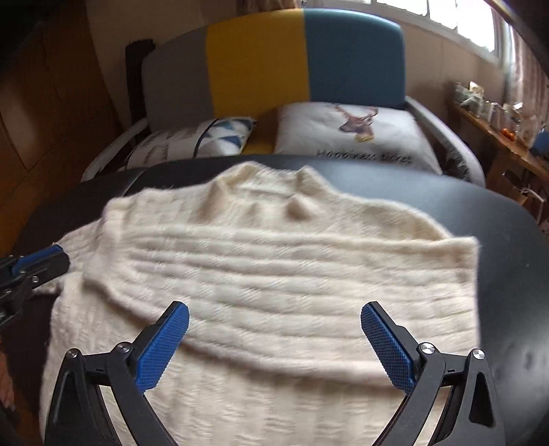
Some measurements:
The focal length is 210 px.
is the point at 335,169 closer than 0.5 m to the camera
Yes
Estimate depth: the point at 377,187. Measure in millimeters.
248 mm
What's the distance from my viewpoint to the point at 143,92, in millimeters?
668 mm
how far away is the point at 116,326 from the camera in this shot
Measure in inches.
5.6 in
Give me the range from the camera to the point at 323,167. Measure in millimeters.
280 mm
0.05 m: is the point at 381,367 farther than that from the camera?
Yes
